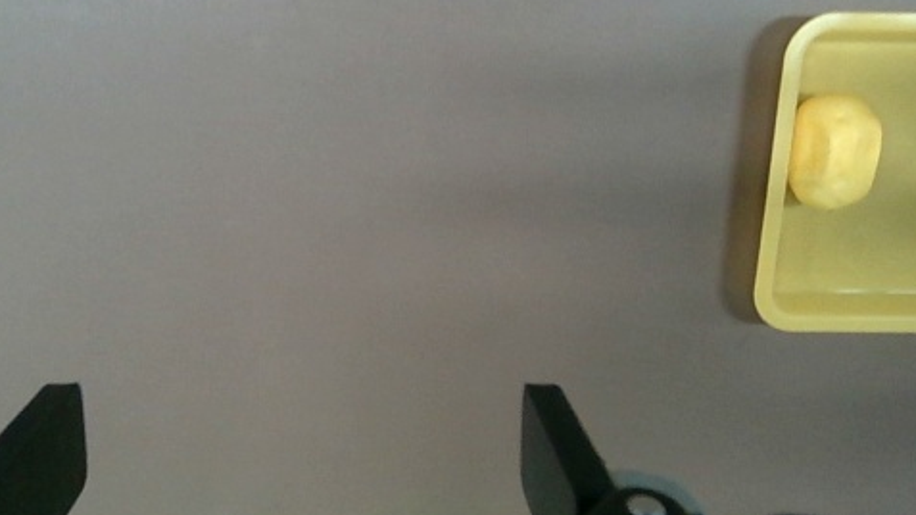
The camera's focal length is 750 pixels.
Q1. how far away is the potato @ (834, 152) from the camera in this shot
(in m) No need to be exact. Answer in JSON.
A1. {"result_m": 0.55}

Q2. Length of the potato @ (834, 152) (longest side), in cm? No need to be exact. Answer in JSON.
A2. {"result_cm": 9}

